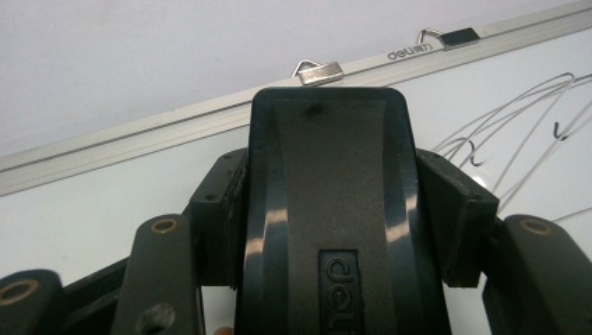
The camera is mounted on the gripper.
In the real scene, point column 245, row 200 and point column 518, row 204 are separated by 97 mm, point to point.
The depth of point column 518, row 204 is 107 mm.
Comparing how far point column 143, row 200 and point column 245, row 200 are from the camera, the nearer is point column 245, row 200.
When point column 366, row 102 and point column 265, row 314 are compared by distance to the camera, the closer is point column 265, row 314.
